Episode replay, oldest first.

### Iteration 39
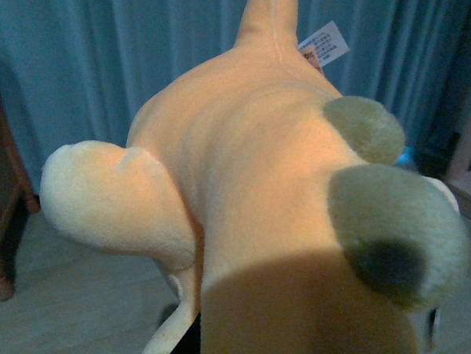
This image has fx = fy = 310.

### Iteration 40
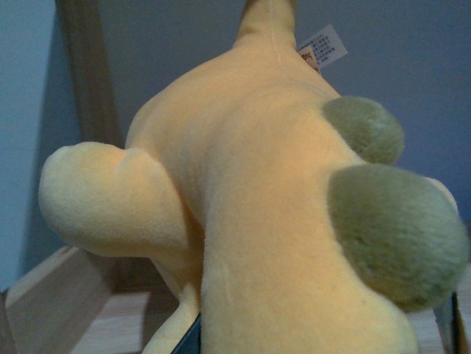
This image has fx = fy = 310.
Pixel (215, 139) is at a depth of 9.4 centimeters.
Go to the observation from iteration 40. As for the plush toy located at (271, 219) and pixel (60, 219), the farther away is pixel (60, 219).
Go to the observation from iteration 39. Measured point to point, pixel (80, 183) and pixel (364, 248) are 10.0 centimeters apart.
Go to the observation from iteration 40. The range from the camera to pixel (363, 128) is 6.9 centimeters.
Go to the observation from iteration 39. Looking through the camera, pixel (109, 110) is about 95.0 centimeters away.
